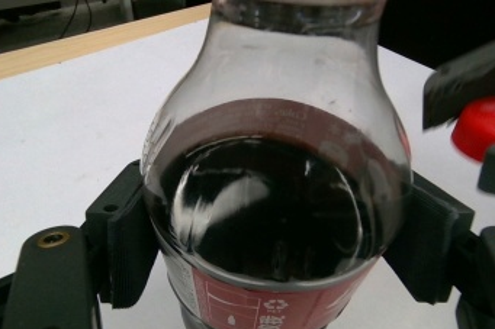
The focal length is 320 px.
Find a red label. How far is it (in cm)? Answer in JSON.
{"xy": [264, 316], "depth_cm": 7.6}
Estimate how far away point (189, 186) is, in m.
0.072
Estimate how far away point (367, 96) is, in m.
0.068
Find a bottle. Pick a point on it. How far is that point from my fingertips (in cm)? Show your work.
Where the fingertips would meet: pixel (269, 179), depth ~ 11.2 cm
Bottle: pixel (276, 168), depth ~ 6.7 cm
Ahead = object depth - fingertip depth = 6.7 - 11.2 = -4.5 cm
Right of the fingertips ~ -0.2 cm
Down from the fingertips ~ -0.3 cm
Distance = sqrt(ahead**2 + right**2 + down**2) = sqrt((-4.5)**2 + (-0.2)**2 + (-0.3)**2) = 4.5 cm
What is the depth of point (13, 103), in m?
0.308
